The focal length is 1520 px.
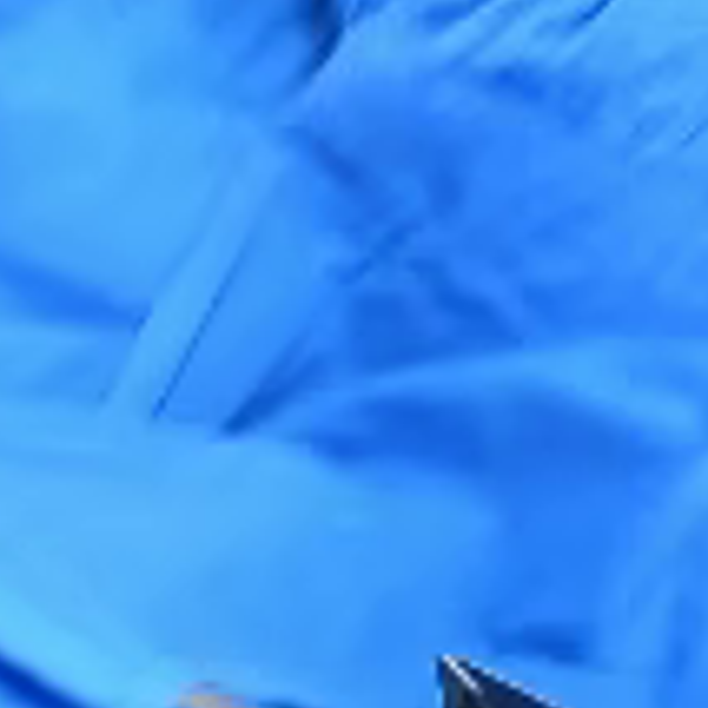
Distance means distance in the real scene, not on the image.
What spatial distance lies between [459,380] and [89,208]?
0.147 m

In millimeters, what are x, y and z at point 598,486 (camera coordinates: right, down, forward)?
(72, 40, 464)

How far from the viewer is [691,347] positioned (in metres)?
0.470

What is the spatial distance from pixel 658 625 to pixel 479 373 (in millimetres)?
90

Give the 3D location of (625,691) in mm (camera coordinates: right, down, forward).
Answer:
(79, 99, 456)

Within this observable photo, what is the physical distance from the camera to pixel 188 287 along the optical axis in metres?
0.487

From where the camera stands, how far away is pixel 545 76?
0.482 meters

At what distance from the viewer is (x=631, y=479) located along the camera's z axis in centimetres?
46.4

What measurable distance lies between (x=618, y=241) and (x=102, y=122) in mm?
181

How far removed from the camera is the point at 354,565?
435 mm

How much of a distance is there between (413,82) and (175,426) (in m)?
0.127

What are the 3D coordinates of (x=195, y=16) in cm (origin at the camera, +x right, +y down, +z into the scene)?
(-5.5, -11.6, 53.8)

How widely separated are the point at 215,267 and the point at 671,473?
0.151 meters

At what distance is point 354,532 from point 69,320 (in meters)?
0.140

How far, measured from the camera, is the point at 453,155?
481mm

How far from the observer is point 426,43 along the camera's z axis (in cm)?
48.2

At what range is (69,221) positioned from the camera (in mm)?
527

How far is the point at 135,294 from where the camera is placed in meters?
0.515
